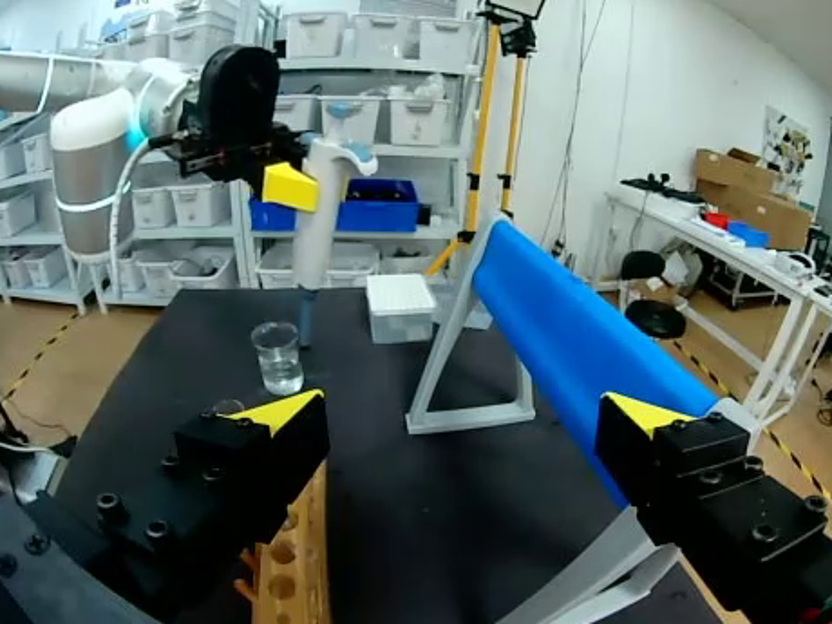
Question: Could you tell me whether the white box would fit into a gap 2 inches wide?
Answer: No.

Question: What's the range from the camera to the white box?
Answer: 23.7 inches.

